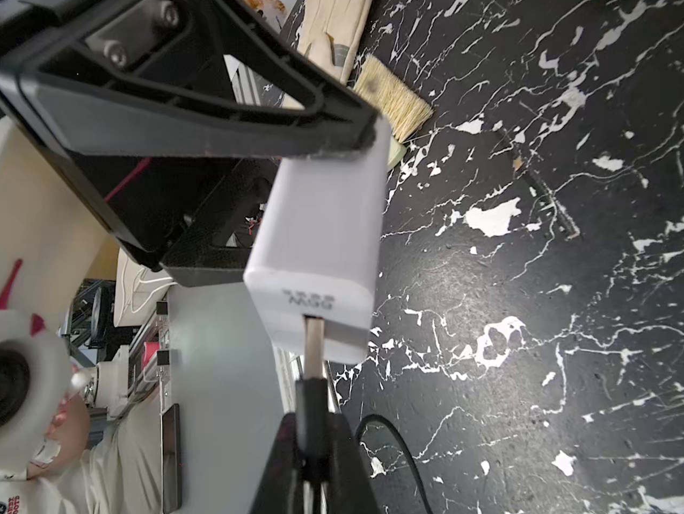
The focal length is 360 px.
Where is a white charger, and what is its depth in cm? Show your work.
Position in the image: (310, 274)
Edges: (259, 229), (378, 241)
Size in pixels = √((378 - 259)² + (241 - 229)²) = 120 px
Real size ≈ 2.4 cm
Depth = focal length · real size / size in pixels = 360 · 2.4 / 120 = 7.2 cm
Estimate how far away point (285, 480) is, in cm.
6.6
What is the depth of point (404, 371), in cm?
31.1
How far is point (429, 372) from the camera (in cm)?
29.1
